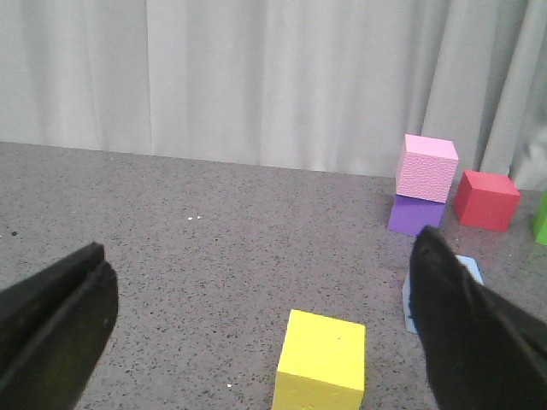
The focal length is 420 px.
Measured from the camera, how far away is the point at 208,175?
66.6 centimetres

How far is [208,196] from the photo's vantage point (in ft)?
2.00

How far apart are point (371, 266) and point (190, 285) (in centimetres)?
21.0

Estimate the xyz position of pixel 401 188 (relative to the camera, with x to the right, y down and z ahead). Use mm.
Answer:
(161, 3, 531)

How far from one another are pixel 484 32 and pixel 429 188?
0.26 m

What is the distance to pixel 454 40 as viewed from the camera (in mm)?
603

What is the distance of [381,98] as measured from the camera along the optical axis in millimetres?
661

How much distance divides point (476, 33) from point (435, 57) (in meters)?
0.06

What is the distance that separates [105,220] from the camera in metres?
0.53

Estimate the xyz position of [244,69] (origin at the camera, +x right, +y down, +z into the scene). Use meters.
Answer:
(-0.045, -0.180, 0.649)

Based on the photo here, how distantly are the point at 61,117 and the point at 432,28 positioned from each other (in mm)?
600

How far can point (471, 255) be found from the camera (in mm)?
533

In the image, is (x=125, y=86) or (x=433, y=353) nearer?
(x=433, y=353)

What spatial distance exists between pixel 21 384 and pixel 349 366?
0.881 ft

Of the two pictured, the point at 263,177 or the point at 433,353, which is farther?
the point at 263,177

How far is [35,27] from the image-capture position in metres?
0.64

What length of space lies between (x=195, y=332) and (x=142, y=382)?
63 millimetres

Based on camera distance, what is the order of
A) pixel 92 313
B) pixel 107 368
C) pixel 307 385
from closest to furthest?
1. pixel 92 313
2. pixel 307 385
3. pixel 107 368

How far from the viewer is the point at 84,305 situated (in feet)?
0.26

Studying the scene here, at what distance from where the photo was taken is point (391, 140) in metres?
0.69

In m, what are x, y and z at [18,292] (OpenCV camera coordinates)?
(-0.042, 0.017, 0.069)

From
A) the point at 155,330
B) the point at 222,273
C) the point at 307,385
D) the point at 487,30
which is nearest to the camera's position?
the point at 307,385

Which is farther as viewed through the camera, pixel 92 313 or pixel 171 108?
pixel 171 108
